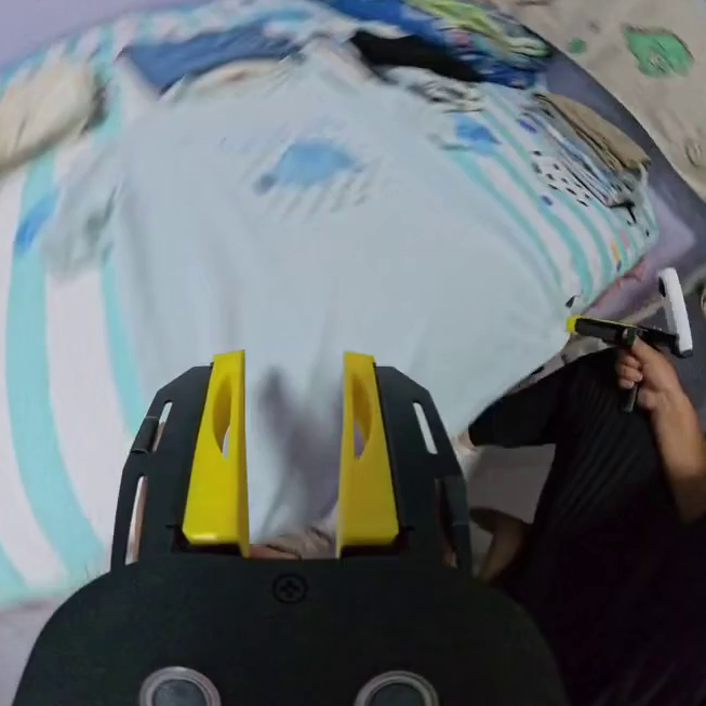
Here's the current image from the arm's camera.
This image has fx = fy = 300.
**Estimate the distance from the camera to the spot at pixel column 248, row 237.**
354 millimeters

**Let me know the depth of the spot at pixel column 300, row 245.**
368 millimeters

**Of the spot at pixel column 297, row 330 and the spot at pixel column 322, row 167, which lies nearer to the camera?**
the spot at pixel column 297, row 330

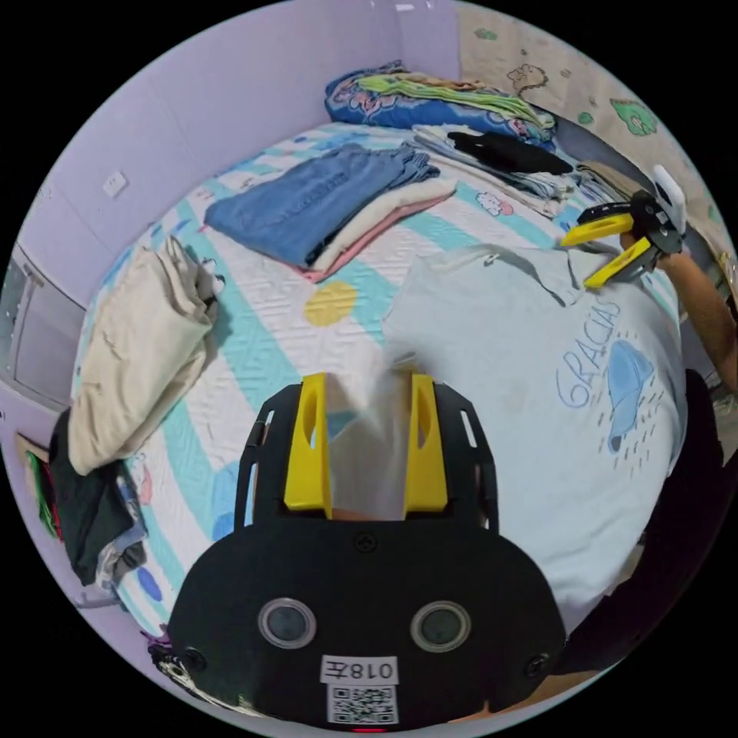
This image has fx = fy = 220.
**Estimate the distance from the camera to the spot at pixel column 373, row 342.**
225 millimeters

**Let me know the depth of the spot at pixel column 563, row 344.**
196 millimeters

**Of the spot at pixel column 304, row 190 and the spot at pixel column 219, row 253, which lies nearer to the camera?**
the spot at pixel column 304, row 190

